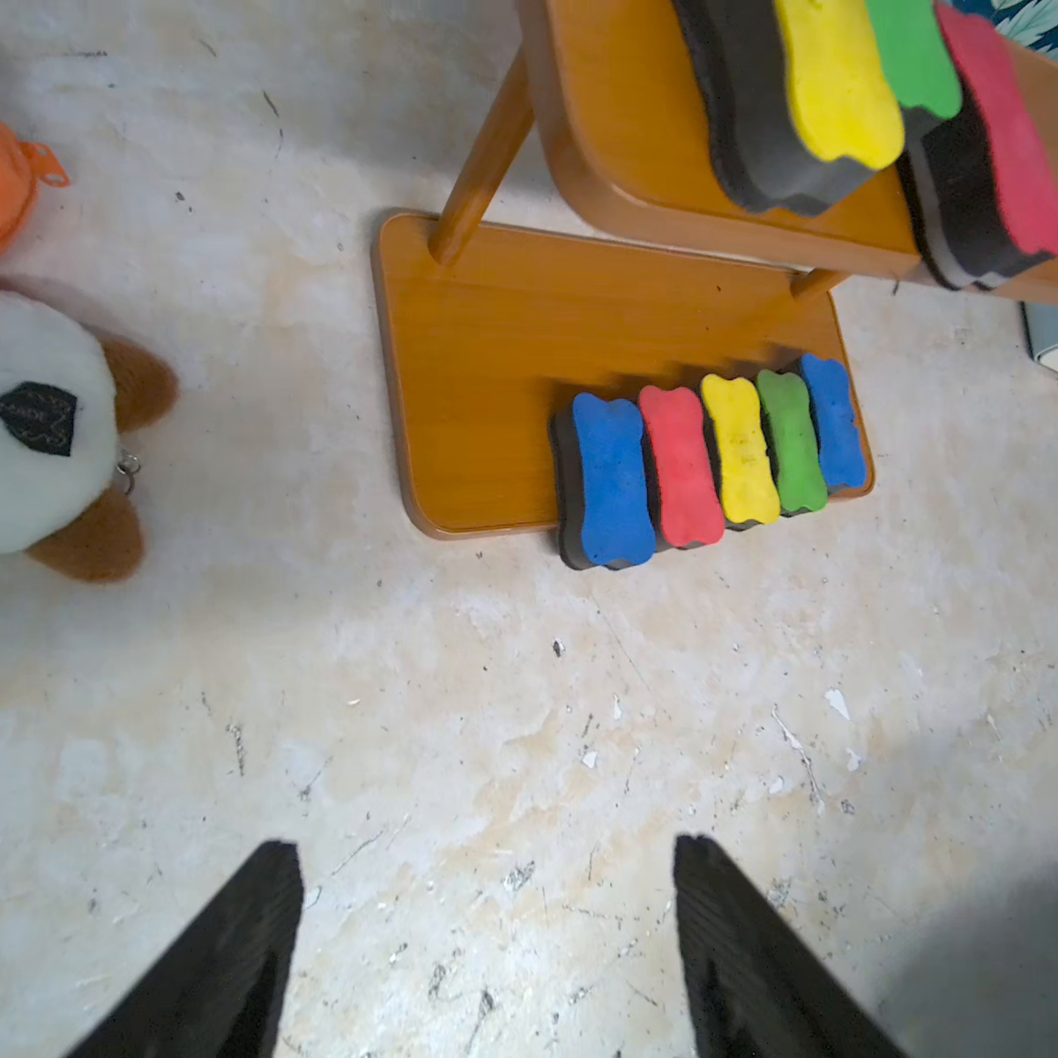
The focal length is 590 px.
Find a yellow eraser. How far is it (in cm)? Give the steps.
Position in the image: (728, 394)
Edges: (725, 379), (754, 522)
Apparent size = √((754 - 725)² + (522 - 379)²) = 146 px
Physical size ≈ 6.8 cm
Depth = focal length × physical size / apparent size = 590 × 6.8 / 146 = 27.5 cm
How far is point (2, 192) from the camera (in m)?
0.173
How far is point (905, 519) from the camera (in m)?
0.387
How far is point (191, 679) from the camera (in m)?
0.200
